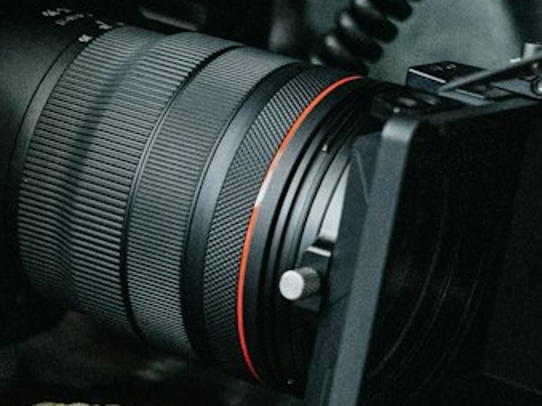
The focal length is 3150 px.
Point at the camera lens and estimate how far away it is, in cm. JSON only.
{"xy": [143, 178], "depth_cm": 84.4}
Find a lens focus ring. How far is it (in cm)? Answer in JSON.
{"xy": [91, 167], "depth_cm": 85.3}
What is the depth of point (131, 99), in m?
0.855
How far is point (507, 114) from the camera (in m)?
0.803
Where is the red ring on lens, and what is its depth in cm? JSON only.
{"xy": [263, 197], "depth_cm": 81.9}
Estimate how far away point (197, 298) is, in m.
0.834
